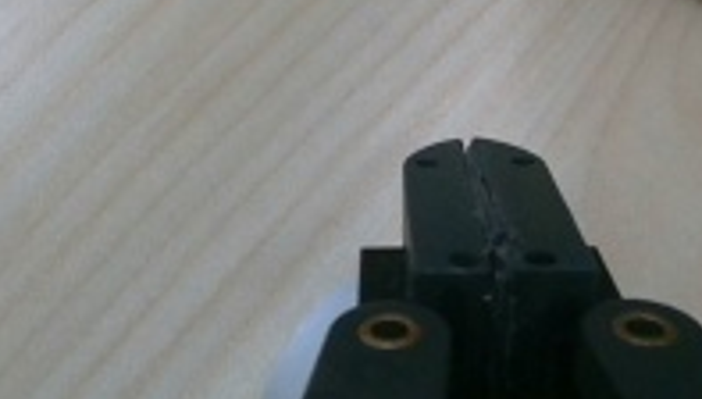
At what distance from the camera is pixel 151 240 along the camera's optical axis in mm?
145

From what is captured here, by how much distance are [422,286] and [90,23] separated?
0.383ft

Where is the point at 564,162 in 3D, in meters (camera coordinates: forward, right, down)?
(0.137, 0.039, -0.007)

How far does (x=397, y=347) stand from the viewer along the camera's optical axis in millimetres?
70

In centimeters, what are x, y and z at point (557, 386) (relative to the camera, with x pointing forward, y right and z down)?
(7.9, 2.1, 1.9)

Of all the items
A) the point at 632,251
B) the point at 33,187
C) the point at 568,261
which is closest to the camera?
the point at 568,261

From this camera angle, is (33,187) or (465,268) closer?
(465,268)

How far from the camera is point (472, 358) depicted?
80mm

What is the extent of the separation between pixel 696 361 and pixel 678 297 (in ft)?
0.21

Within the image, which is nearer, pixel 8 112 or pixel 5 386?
pixel 5 386

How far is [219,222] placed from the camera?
0.473ft

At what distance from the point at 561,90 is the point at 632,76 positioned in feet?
0.04

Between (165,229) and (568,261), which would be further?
(165,229)

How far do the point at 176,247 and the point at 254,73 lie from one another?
38 mm

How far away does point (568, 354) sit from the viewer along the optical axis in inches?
3.08

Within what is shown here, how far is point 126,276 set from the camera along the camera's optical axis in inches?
5.63

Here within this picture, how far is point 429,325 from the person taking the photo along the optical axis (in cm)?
7.2

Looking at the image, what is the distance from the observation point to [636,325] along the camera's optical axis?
73mm

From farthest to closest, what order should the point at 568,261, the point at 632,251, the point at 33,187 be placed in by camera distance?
the point at 33,187 > the point at 632,251 > the point at 568,261

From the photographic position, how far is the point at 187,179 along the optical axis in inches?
5.85

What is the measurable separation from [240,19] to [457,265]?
0.10 meters

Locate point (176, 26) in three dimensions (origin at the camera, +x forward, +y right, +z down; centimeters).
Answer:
(16.2, -3.6, -3.6)

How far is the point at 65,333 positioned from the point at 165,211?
0.088 ft
